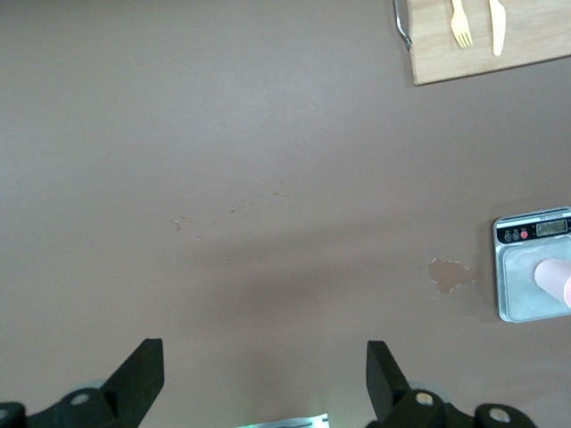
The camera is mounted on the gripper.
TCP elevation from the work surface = 0.464 m
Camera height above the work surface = 0.614 m
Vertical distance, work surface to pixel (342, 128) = 0.000 m
